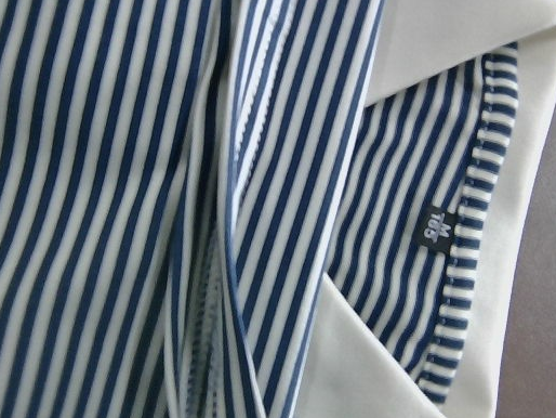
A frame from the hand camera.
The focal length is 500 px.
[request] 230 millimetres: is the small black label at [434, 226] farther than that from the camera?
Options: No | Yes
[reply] No
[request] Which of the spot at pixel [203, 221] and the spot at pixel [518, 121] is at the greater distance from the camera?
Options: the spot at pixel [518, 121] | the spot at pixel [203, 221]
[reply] the spot at pixel [518, 121]
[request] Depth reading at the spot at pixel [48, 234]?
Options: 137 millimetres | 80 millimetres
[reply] 137 millimetres
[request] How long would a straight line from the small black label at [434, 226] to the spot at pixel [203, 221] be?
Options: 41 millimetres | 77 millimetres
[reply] 77 millimetres
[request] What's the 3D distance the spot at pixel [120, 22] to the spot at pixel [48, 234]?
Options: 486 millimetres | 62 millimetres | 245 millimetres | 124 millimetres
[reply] 62 millimetres
